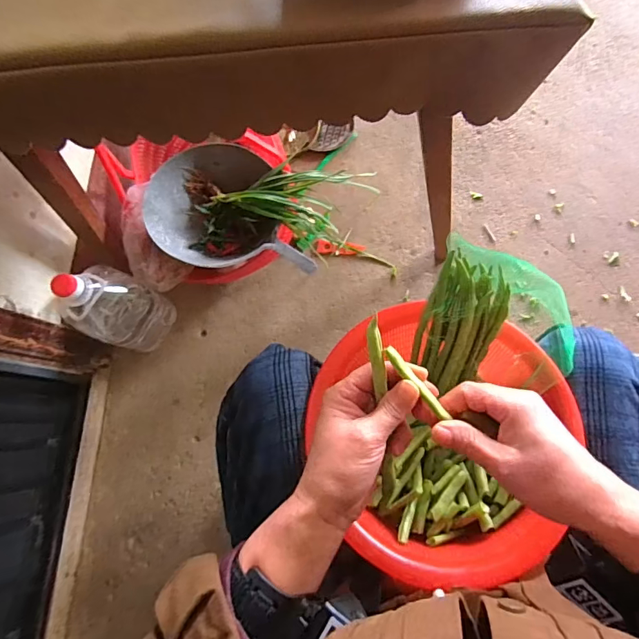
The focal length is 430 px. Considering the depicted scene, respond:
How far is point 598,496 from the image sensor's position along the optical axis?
0.260m

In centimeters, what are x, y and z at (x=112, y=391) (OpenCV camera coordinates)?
(-39.6, 13.4, 89.7)

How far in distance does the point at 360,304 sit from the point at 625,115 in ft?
2.459

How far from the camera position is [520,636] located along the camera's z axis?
0.717 ft

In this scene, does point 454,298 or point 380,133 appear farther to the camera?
point 380,133

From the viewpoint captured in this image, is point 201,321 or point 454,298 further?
point 201,321

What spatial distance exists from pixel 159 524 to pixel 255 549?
615 mm

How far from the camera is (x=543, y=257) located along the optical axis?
85.2 cm

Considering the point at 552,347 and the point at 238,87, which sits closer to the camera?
the point at 238,87

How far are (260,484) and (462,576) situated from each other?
0.634ft

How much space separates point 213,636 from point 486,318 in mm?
330

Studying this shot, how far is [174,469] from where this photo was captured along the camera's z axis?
2.795ft

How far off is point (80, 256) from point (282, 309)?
1.221 ft

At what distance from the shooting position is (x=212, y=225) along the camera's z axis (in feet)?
2.506

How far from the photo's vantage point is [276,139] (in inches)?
31.21

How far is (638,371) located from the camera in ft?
1.322

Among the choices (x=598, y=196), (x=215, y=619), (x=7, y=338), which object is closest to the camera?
(x=215, y=619)

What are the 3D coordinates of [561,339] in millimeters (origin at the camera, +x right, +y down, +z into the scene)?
(247, 19, 424)

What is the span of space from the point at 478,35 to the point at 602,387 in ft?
1.089

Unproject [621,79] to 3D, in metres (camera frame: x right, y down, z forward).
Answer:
(0.705, -0.561, 0.907)

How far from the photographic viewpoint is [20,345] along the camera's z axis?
27.66 inches

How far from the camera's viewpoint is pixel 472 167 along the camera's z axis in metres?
0.908

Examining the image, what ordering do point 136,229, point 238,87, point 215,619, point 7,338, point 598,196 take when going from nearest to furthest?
point 215,619 → point 238,87 → point 7,338 → point 136,229 → point 598,196
